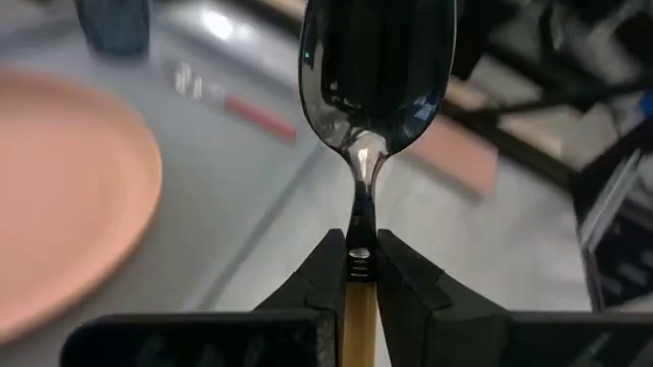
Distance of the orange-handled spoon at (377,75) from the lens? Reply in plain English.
Around 0.104 metres.
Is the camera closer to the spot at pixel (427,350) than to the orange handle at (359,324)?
Yes
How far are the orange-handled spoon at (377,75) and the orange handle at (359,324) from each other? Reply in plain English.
Straight line: 0.076 metres.
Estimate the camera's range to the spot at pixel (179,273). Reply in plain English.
The depth is 0.279 metres.
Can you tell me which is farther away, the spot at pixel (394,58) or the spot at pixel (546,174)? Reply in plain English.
The spot at pixel (546,174) is further.
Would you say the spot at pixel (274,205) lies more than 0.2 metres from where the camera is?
Yes
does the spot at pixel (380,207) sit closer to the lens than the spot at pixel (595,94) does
Yes
